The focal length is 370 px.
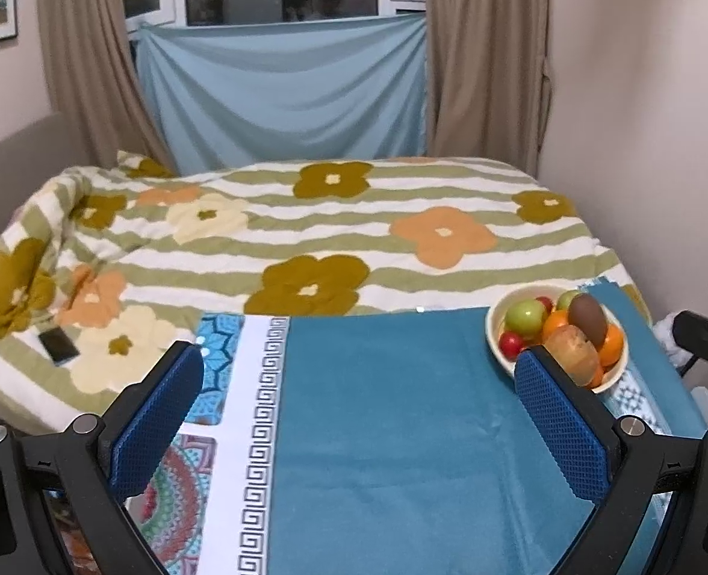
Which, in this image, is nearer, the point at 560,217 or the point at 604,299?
the point at 604,299

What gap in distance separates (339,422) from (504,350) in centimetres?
21.1

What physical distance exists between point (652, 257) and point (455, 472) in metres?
0.999

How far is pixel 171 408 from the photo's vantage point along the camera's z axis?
0.089m

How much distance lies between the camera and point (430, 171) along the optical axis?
49.50 inches

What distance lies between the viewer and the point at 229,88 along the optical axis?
1381 millimetres

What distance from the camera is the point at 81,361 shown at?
2.095 ft

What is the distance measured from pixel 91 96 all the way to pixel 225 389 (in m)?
1.599

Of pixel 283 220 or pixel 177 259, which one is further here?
pixel 283 220

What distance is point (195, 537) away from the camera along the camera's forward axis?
27.1cm

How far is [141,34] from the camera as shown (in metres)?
1.144

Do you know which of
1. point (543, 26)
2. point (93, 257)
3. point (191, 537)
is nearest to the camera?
point (191, 537)

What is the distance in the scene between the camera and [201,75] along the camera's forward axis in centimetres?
132.2

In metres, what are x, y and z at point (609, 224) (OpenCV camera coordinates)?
(0.887, -0.191, 1.053)

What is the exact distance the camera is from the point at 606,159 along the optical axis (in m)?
1.009

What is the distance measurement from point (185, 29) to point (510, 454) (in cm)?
175.3

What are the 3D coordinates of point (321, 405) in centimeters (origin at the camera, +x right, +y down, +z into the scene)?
(-3.6, 13.3, 40.1)

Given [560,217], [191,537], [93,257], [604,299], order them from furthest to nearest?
[560,217] → [93,257] → [604,299] → [191,537]

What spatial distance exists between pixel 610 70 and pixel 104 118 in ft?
6.838

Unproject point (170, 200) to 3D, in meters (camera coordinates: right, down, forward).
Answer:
(-0.620, -0.277, 1.113)

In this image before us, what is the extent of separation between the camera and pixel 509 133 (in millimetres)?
1466

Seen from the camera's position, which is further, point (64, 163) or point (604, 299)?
point (64, 163)

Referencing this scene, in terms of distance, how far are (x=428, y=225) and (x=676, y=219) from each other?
756 millimetres
